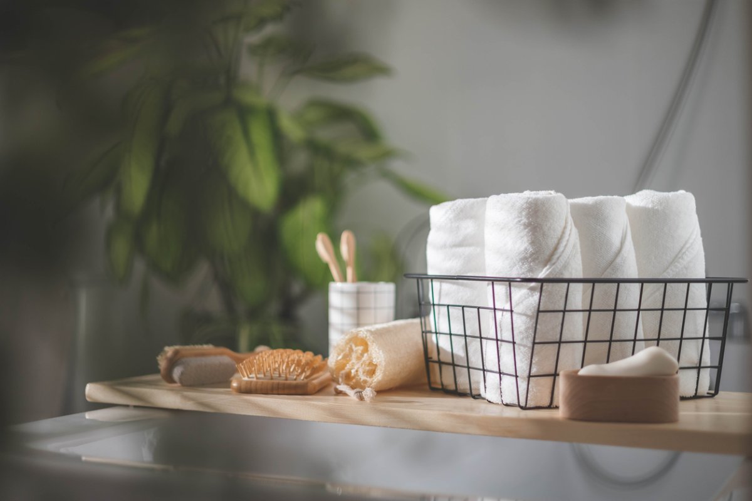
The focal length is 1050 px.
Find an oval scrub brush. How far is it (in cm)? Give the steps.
Location: (200, 364)
Opposite edges: (159, 367), (267, 349)
Span in pixels = √((267 - 159)² + (367 - 349)²) = 109 px
Physical span ≈ 11.8 cm
Distance from the camera = focal length × physical span / span in pixels = 1050 × 11.8 / 109 = 113.7 cm
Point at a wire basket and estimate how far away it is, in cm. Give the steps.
Location: (564, 330)
Opposite edges: (422, 336), (726, 324)
Span in pixels = √((726 - 422)² + (336 - 324)²) = 304 px
Physical span ≈ 28.4 cm
Distance from the camera = focal length × physical span / span in pixels = 1050 × 28.4 / 304 = 98.1 cm
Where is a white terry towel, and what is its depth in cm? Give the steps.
Location: (533, 256)
Opposite edges: (529, 406), (533, 191)
Span in pixels = √((533 - 529)² + (406 - 191)²) = 215 px
Physical span ≈ 19.5 cm
Distance from the camera = focal length × physical span / span in pixels = 1050 × 19.5 / 215 = 95.2 cm
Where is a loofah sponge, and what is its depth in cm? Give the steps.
Location: (380, 356)
Opposite edges: (328, 366), (422, 347)
Span in pixels = √((422 - 328)² + (366 - 347)²) = 96 px
Physical span ≈ 9.7 cm
Distance from the camera = focal length × physical span / span in pixels = 1050 × 9.7 / 96 = 106.1 cm
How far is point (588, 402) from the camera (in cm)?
88.9
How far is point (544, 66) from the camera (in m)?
1.45
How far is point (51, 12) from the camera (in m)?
1.46
